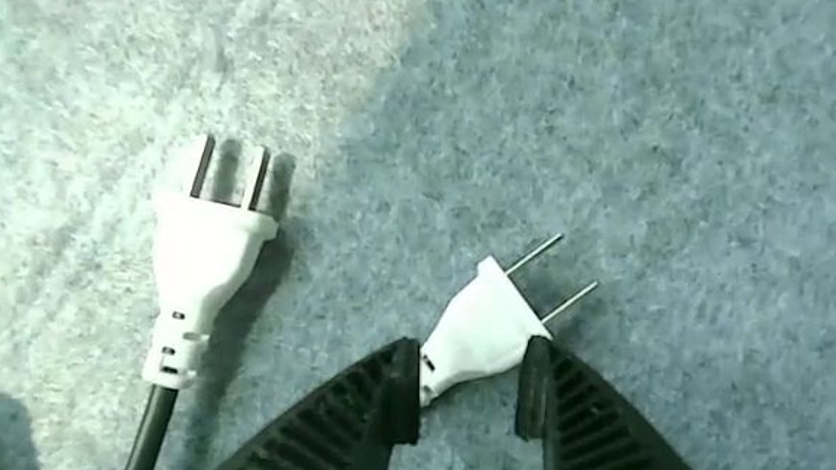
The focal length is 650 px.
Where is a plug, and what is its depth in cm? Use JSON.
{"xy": [207, 242], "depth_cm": 14.8}
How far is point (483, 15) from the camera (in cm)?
16.6
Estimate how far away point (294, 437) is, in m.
0.099
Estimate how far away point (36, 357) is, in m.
0.153
